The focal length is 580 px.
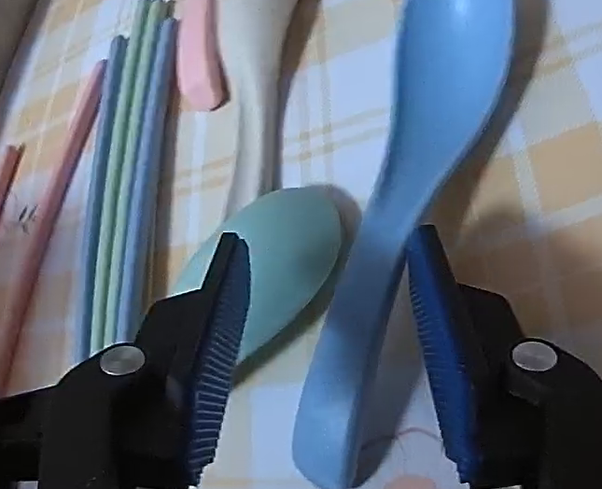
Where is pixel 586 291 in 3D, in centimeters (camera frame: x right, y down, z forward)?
(6.5, 1.3, 12.2)

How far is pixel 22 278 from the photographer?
228 millimetres

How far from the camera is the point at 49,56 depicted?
11.56 inches

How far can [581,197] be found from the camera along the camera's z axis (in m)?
0.13

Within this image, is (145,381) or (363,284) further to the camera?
(363,284)

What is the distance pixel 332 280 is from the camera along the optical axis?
6.20 inches

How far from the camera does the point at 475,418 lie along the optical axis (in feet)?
0.24

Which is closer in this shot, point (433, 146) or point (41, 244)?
point (433, 146)

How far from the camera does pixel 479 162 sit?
0.15 m

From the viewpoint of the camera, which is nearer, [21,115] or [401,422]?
[401,422]

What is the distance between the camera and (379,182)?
14.2 cm

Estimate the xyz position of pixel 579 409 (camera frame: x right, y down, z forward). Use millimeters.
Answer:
(36, 24, 70)

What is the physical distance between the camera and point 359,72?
17.8 centimetres

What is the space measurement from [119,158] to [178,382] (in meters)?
0.15

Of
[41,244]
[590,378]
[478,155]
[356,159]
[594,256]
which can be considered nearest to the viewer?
[590,378]

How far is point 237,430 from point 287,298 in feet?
0.14

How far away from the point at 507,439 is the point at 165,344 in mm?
53

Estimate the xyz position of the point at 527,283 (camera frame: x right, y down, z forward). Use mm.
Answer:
(53, 11, 130)

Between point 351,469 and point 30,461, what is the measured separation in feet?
0.25

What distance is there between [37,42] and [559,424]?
340 millimetres

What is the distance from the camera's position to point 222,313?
10.0cm

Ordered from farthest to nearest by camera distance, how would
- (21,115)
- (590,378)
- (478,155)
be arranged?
1. (21,115)
2. (478,155)
3. (590,378)

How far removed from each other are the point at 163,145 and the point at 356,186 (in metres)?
0.09
